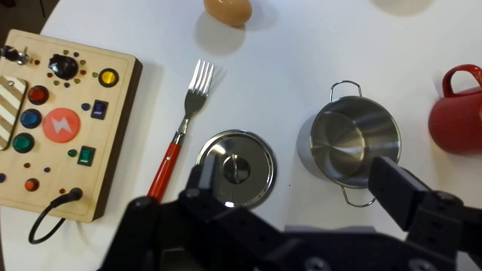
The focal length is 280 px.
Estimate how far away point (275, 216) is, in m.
0.337
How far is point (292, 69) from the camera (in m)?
0.359
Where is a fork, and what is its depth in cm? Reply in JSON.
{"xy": [198, 90], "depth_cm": 35.0}
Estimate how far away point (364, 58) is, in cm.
36.4
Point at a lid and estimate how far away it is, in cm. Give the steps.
Location: (245, 175)
Edge pixels: (220, 132), (259, 201)
Size in the image = √((259 − 220)² + (201 − 132)²) = 79 px
True size ≈ 9.6 cm
Distance = focal length × true size ÷ size in the image = 280 × 9.6 ÷ 79 = 34.0 cm
